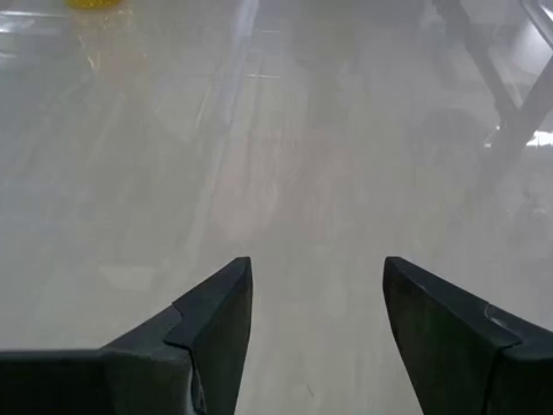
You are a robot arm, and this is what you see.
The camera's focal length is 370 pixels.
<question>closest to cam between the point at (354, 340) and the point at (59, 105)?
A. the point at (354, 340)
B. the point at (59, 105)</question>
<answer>A. the point at (354, 340)</answer>
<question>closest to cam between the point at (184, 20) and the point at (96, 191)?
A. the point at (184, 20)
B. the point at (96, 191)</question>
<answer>B. the point at (96, 191)</answer>
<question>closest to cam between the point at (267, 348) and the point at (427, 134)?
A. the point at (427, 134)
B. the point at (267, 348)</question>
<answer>B. the point at (267, 348)</answer>
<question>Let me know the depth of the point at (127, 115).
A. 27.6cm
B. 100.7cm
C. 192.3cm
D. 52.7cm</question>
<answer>A. 27.6cm</answer>
